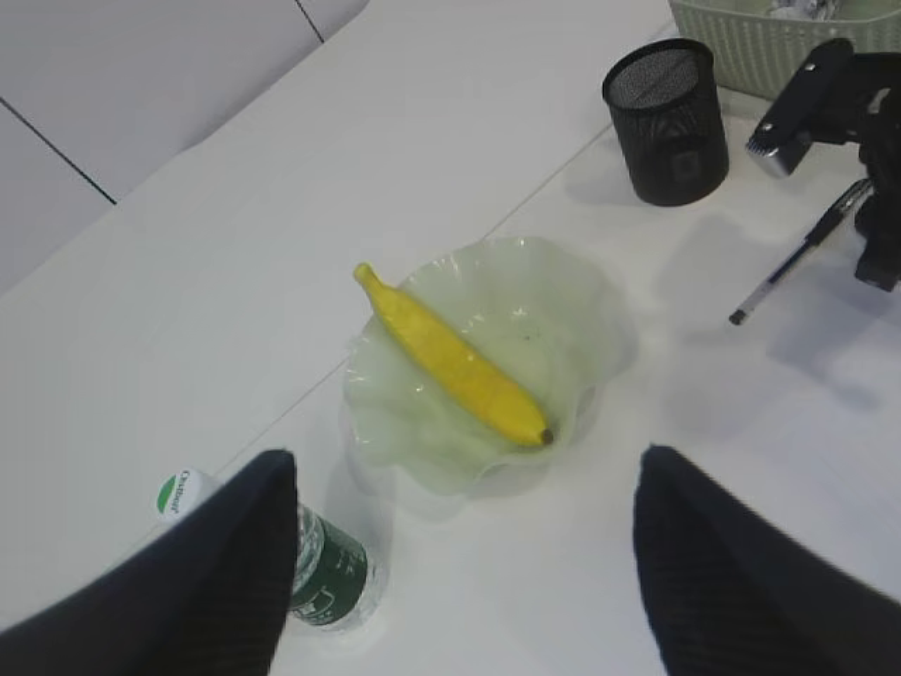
Please give the horizontal and the vertical move that line up the jaws with the bottle at column 335, row 590.
Options: right by 7.7cm, up by 24.6cm | left by 7.7cm, up by 24.6cm | right by 7.7cm, down by 24.6cm | left by 7.7cm, down by 24.6cm
left by 7.7cm, down by 24.6cm

How much left-right adjustment before the fingers are lined up with the banana, in centimeters?
Right by 0.7cm

What forward advance puts the fingertips level with the banana?
Options: 20.0cm | 37.2cm | 69.2cm | 128.6cm
37.2cm

